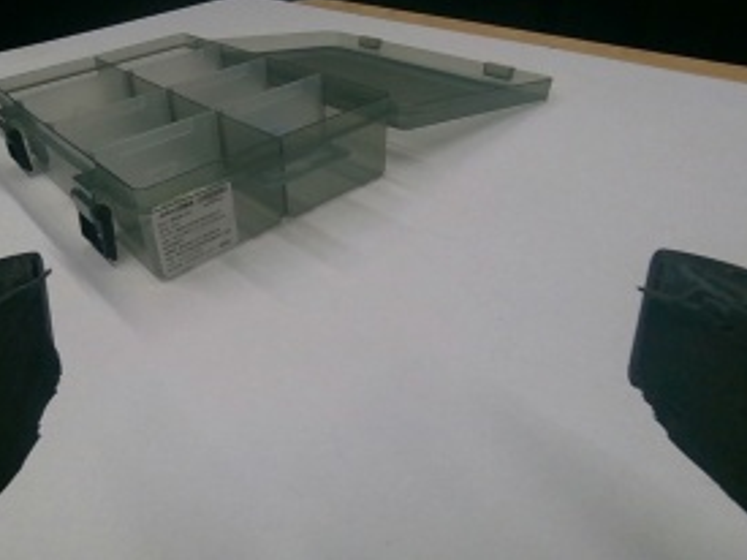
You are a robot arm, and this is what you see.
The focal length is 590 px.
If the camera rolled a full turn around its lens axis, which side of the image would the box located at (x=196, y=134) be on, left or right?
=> Left.
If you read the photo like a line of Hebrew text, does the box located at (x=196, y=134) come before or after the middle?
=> After.
